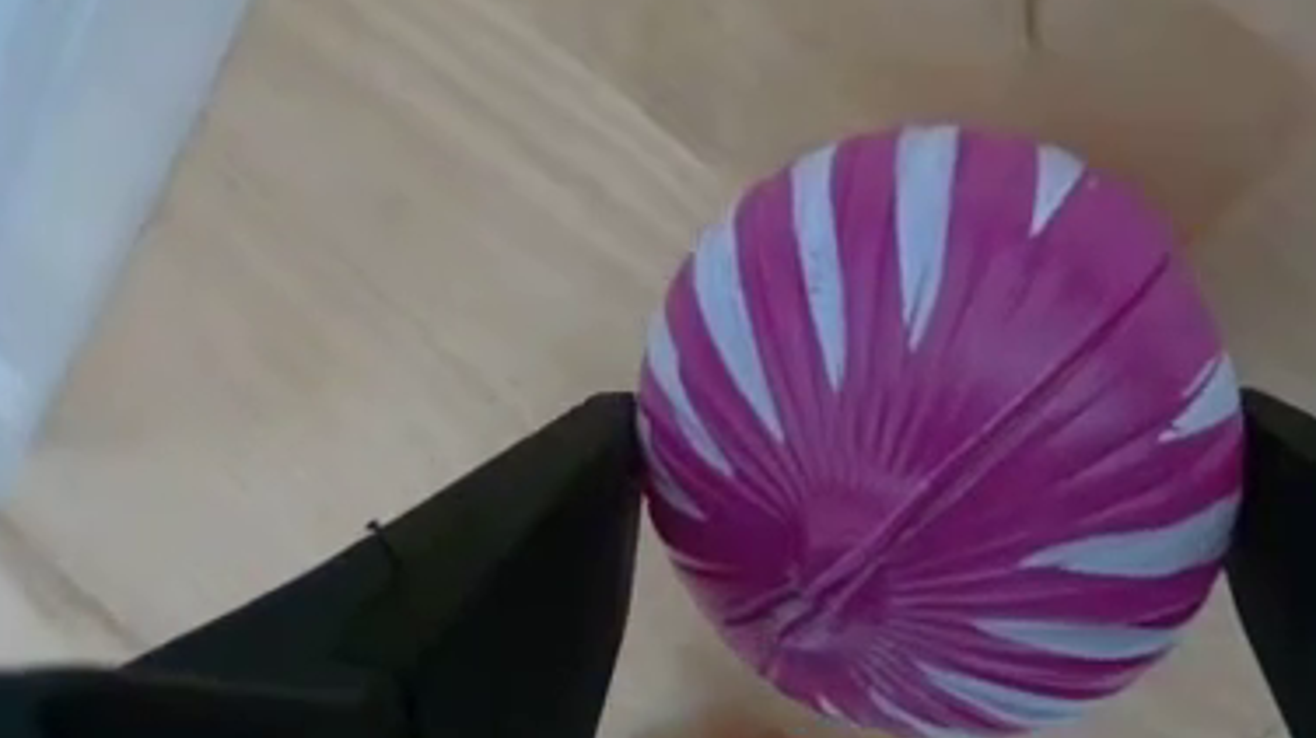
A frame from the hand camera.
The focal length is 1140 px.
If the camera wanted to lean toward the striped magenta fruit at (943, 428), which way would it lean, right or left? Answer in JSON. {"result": "right"}
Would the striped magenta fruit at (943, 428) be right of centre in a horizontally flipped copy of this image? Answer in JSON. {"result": "no"}
